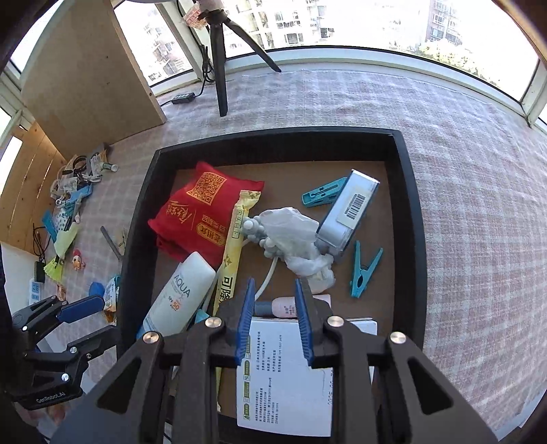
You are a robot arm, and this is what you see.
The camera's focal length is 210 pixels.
Kindly provide the distance between the spot at pixel (161, 190) and the red pouch at (202, 208).
=> 109 mm.
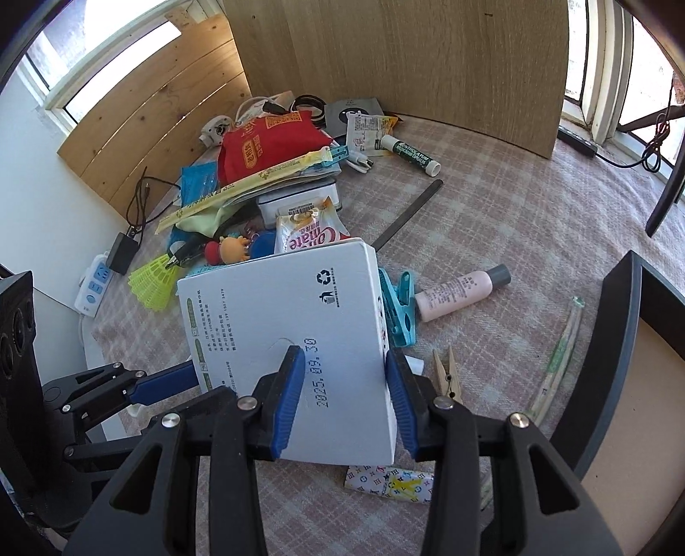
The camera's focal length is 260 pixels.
Kindly provide the distance between the white box at (291, 325) and the pink bottle at (460, 293).
=> 107 mm.
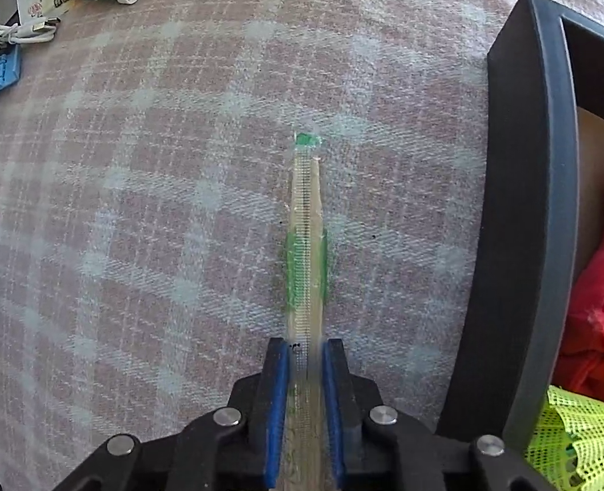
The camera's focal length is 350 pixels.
Kindly provide the distance between the black storage box at (533, 219) and the spot at pixel (524, 135).
=> 29 mm.
